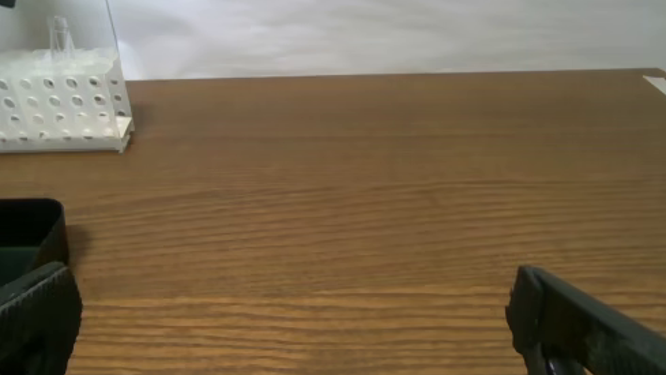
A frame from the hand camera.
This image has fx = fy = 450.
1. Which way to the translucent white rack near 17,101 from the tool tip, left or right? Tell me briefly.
It's left for the translucent white rack near 17,101.
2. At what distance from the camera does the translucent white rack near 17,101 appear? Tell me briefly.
It's roughly 44.2 centimeters from the lens.
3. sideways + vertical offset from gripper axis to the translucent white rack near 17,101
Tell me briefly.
You'd move 28.1 centimeters left and 9.0 centimeters down.
